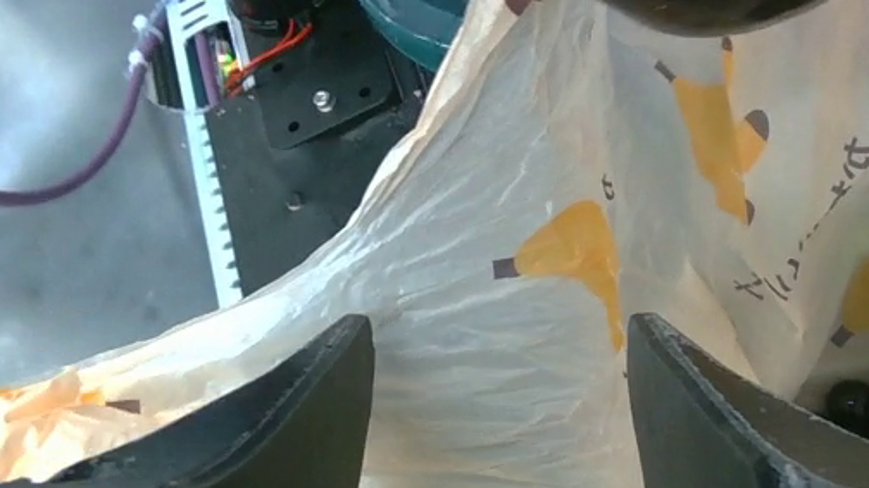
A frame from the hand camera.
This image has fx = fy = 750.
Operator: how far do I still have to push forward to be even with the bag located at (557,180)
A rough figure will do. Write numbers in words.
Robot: Twenty-one millimetres
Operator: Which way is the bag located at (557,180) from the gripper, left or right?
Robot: Right
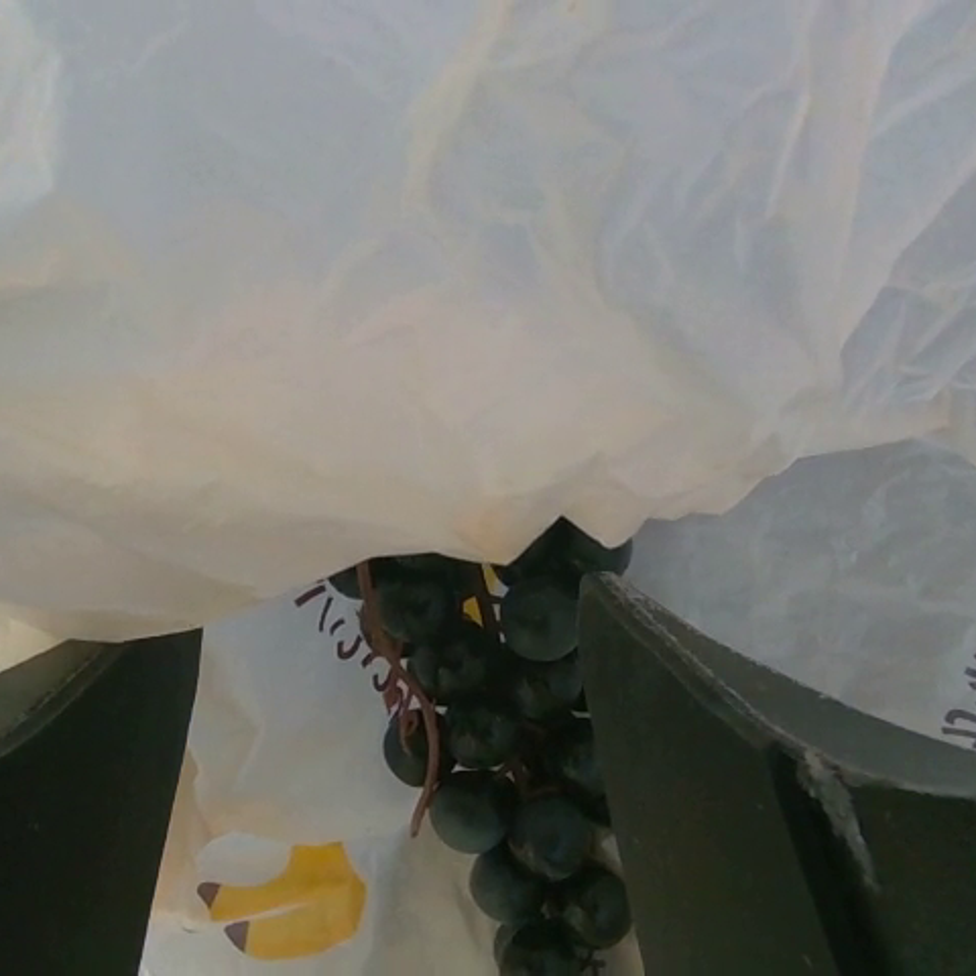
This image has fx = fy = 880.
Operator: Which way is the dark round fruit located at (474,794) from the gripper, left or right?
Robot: Right
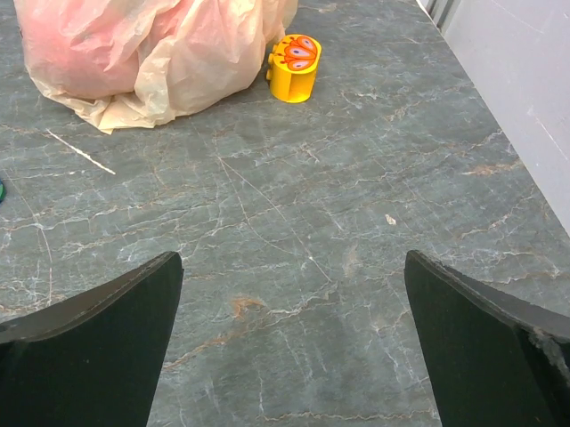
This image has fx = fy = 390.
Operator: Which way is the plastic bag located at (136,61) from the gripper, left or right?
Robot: Left
